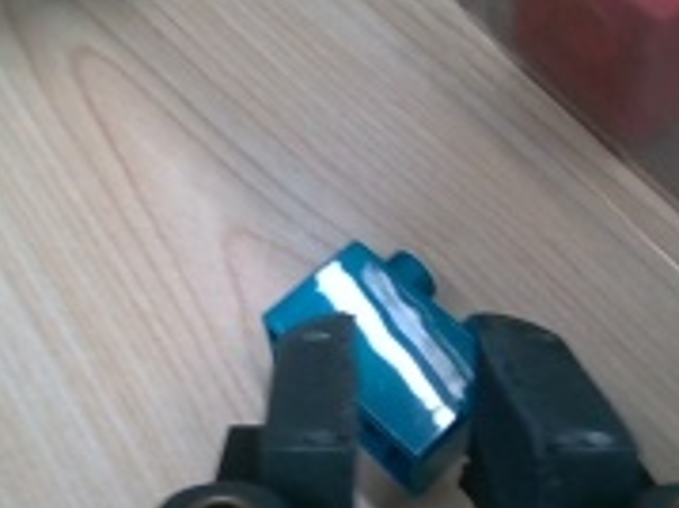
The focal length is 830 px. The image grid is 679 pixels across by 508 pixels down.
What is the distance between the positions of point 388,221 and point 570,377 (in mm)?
67

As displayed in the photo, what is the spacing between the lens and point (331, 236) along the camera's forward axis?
144mm

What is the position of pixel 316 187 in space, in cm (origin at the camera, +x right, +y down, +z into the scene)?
(-0.4, -1.2, 15.0)

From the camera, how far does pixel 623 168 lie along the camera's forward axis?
0.147 meters

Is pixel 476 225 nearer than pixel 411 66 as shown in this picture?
Yes

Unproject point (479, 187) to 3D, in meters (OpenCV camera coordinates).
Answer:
(0.025, -0.011, 0.147)

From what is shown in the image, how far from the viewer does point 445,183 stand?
0.148 metres

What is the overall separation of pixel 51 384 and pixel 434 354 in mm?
67

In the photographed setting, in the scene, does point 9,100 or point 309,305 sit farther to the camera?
point 9,100

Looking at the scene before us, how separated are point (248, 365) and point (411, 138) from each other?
53 mm

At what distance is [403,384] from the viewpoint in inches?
3.78

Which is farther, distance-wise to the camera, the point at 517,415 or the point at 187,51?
the point at 187,51

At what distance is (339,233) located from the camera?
14.4cm

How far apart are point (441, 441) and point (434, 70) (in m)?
0.091

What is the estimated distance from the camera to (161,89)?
166mm

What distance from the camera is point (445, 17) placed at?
17.2 cm

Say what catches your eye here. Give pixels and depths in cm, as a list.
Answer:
- small blue brick (381, 320): 10.0 cm

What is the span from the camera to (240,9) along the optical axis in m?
0.178
